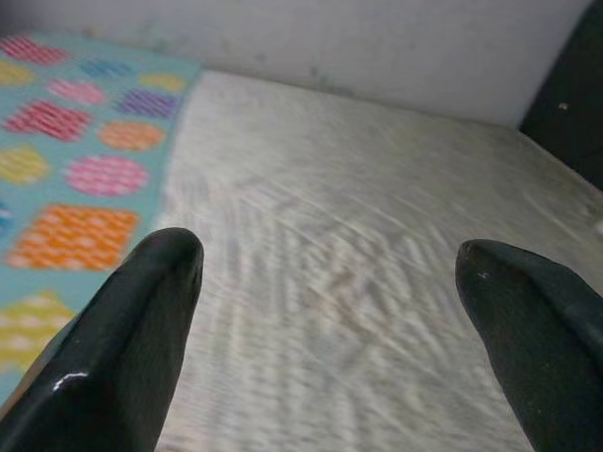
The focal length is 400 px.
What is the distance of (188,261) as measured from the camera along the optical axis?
9.0cm

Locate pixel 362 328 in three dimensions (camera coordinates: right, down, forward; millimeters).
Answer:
(81, 136, 534)

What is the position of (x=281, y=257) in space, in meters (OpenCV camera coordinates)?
(-0.030, 0.048, 0.614)

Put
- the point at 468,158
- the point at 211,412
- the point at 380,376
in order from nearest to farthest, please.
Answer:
the point at 211,412
the point at 380,376
the point at 468,158

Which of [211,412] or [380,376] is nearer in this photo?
[211,412]

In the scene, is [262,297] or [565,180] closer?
[262,297]

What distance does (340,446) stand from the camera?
0.400 m

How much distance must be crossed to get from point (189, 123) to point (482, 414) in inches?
30.82

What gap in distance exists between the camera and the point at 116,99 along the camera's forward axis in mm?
915

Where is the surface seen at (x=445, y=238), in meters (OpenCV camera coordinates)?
(0.275, 0.024, 0.768)

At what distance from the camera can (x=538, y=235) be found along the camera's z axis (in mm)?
870

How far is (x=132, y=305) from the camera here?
6.7 centimetres

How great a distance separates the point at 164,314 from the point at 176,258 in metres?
0.013

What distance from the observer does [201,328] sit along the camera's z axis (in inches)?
18.84

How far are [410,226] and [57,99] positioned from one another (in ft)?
2.523

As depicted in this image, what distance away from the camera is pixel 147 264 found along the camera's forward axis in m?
0.079

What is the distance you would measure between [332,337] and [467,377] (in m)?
0.177

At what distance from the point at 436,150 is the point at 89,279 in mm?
952

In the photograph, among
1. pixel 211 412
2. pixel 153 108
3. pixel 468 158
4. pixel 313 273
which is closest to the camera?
pixel 211 412

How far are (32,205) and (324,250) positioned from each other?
434 mm

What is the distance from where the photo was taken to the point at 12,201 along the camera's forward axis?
1.895 feet

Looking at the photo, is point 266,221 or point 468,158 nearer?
point 266,221

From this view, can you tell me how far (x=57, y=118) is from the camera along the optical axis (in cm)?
78.7
